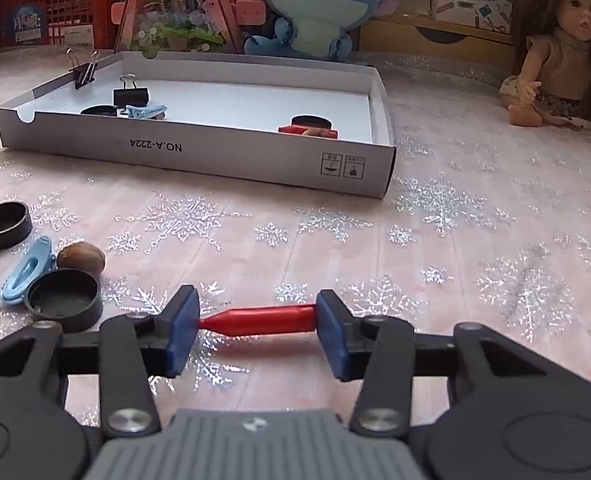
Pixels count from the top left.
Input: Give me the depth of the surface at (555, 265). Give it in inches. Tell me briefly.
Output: The surface at (555, 265) is at a depth of 8.8 inches.
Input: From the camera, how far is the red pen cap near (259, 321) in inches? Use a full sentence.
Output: The photo places the red pen cap near (259, 321) at a depth of 6.1 inches.
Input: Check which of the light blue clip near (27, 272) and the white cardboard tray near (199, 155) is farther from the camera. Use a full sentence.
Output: Given the light blue clip near (27, 272) and the white cardboard tray near (199, 155), the farther one from the lens is the white cardboard tray.
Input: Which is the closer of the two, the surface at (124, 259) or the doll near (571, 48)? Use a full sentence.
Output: Between the doll near (571, 48) and the surface at (124, 259), the nearer to the camera turns out to be the surface at (124, 259).
